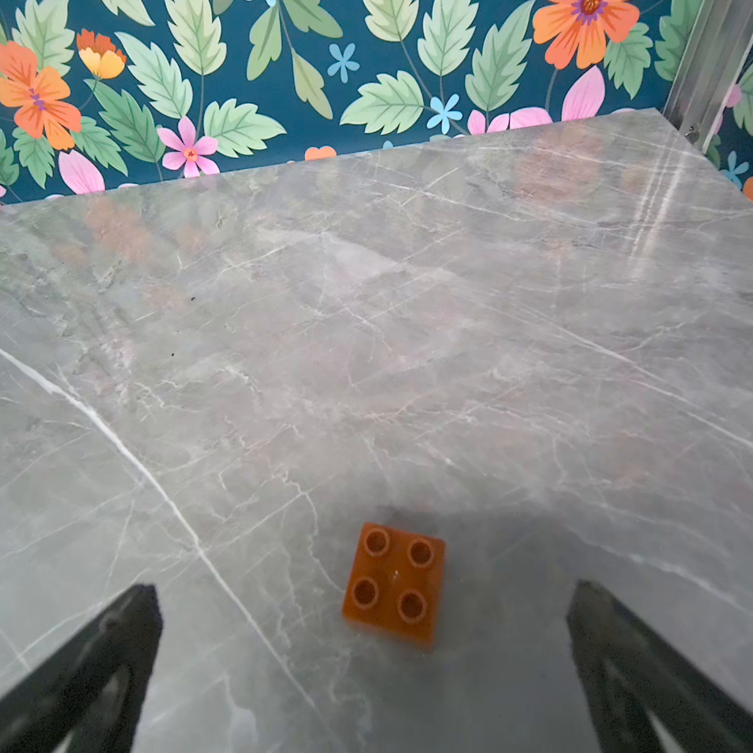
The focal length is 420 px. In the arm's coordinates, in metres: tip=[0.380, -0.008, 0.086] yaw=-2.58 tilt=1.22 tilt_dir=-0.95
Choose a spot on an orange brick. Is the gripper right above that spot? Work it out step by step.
Orange brick: pixel (393, 594)
Where the gripper would land: (385, 672)
Error right in the picture ≈ 0.005 m
Error up in the picture ≈ 0.018 m
Picture right, in the arm's axes = (cos(yaw), sin(yaw)) = (cos(-2.58), sin(-2.58)) = (-0.846, -0.533)
Picture up, in the arm's axes = (-sin(yaw), cos(yaw)) = (0.533, -0.846)
Move = error right × picture right + error up × picture up = 0.005 × (-0.846, -0.533) + 0.018 × (0.533, -0.846) = (0.005, -0.018) m
Target = tip + move = (0.380, -0.008) + (0.005, -0.018) = (0.385, -0.026) m
Distance to move = √(0.005² + (-0.018)²) = 0.019 m
Lined up (within 0.02 m)? 0.019 < 0.02, so yes
